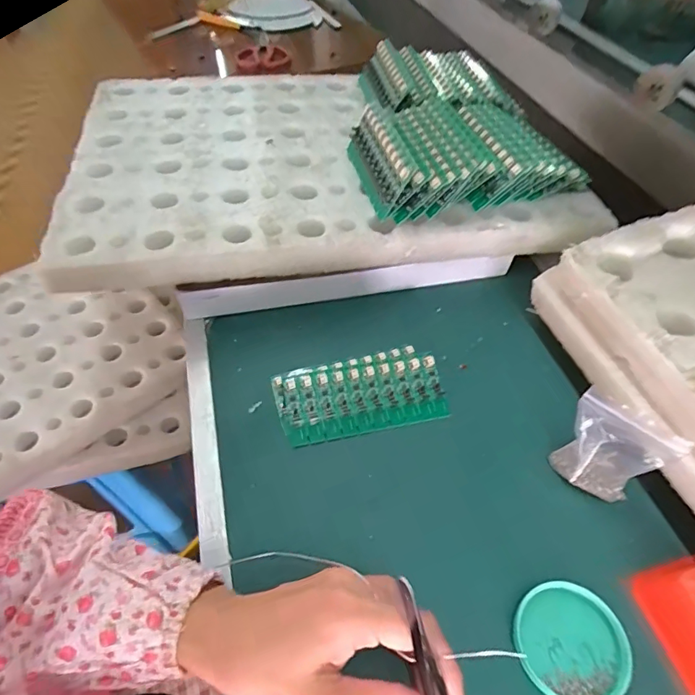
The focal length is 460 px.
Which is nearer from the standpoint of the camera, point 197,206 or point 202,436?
point 202,436

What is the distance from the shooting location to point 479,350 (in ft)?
1.470

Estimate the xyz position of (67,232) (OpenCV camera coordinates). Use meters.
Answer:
(-0.252, -0.103, 0.416)

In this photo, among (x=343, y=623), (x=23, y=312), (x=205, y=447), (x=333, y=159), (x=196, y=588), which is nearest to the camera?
(x=343, y=623)

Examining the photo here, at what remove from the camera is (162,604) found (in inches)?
9.77

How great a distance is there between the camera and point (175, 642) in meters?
0.242

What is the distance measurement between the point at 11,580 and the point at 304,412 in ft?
0.707

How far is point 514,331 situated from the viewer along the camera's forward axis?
0.462 m

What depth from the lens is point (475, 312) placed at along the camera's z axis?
18.62 inches

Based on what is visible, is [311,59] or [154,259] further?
[311,59]

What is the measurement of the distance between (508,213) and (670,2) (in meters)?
0.869

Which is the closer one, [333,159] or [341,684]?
[341,684]

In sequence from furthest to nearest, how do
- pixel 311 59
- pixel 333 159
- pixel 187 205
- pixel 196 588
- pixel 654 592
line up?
pixel 311 59
pixel 333 159
pixel 187 205
pixel 654 592
pixel 196 588

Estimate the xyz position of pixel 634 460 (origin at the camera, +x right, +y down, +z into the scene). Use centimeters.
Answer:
(20.7, 8.1, 33.3)

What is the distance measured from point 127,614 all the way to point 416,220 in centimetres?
38.1

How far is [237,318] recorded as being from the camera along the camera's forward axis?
18.38 inches

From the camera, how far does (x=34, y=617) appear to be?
253 millimetres

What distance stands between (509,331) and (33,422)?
57.4cm

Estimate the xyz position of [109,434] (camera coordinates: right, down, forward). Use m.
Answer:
(-0.308, 0.113, 0.599)

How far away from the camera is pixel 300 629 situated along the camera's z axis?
0.232m

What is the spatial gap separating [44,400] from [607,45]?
1263 millimetres

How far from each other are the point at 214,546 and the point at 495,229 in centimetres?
37.2

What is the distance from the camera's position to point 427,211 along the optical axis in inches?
17.56
